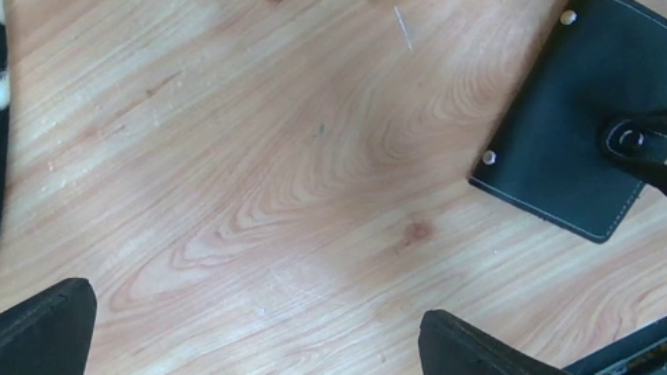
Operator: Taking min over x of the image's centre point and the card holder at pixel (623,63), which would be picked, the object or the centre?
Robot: The centre
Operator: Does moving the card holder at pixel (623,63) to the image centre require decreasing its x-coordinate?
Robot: Yes
